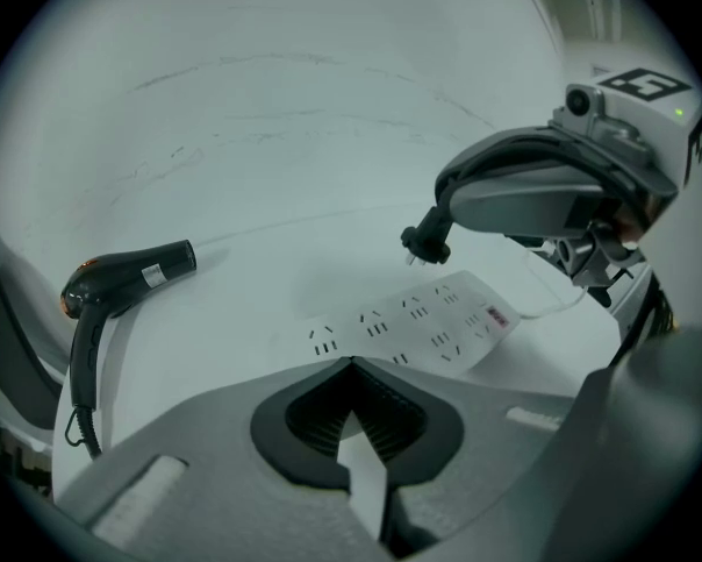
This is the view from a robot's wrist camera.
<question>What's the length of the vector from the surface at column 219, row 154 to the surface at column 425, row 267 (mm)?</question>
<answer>Estimated: 377 millimeters.</answer>
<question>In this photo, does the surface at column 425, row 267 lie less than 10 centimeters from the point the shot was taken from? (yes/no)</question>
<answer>no</answer>
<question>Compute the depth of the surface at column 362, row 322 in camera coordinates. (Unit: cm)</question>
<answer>14.6 centimeters from the camera.</answer>
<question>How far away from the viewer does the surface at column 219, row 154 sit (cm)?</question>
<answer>I'd estimate 20.8 centimeters.</answer>
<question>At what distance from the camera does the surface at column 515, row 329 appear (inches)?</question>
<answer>Estimated at 6.1 inches.</answer>
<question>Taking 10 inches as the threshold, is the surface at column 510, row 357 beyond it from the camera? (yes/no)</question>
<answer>no</answer>
